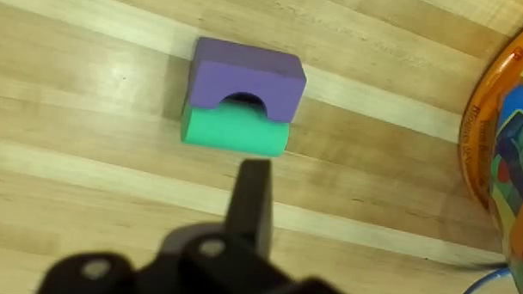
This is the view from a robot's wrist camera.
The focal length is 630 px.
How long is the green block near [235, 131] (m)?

0.08 m

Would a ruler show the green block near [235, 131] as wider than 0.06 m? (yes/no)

no

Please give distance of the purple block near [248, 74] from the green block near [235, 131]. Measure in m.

0.05 m

